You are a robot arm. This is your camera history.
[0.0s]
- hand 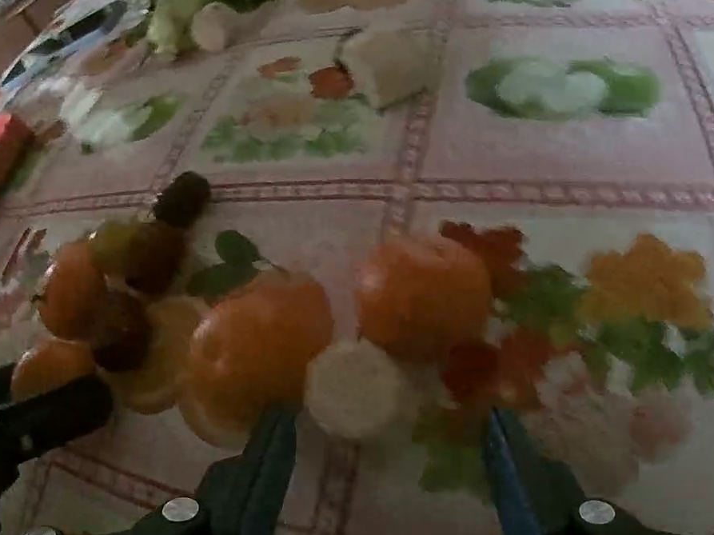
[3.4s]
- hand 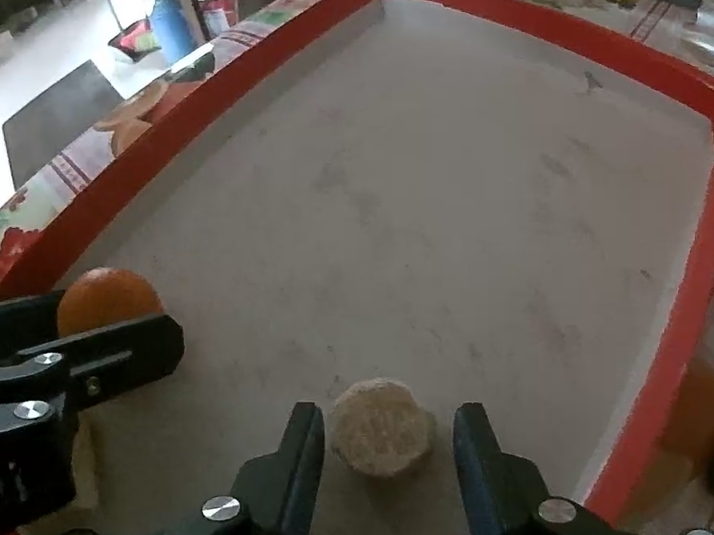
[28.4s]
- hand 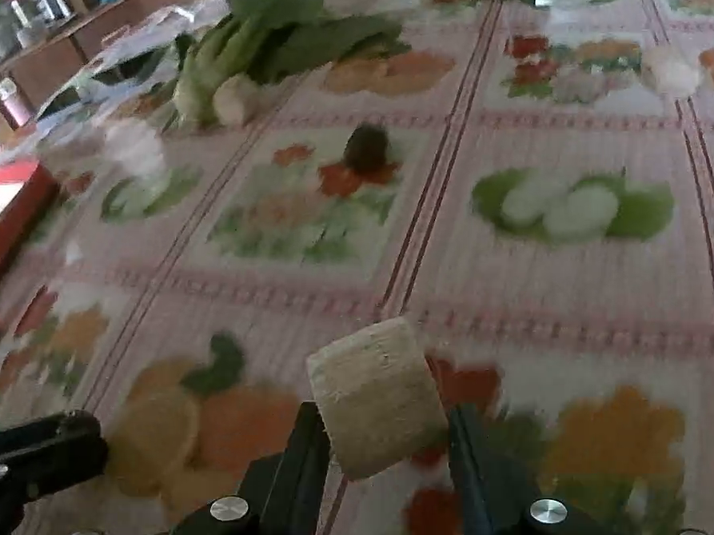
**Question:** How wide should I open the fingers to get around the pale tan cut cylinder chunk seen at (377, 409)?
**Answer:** 2.9 centimetres wide.

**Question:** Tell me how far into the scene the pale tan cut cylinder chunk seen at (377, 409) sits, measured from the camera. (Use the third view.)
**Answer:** Estimated at 11.4 centimetres.

